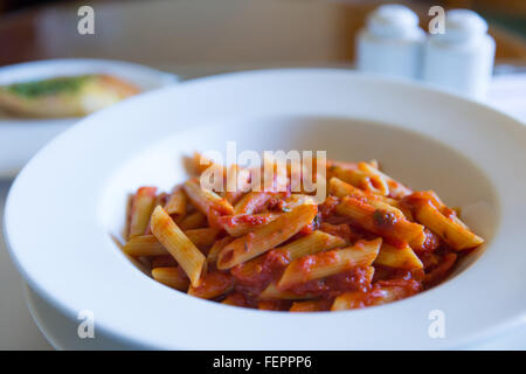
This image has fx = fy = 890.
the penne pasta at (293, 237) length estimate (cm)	19
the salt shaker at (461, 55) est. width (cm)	5
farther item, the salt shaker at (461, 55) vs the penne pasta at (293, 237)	salt shaker
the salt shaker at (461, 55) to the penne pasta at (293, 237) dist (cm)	22
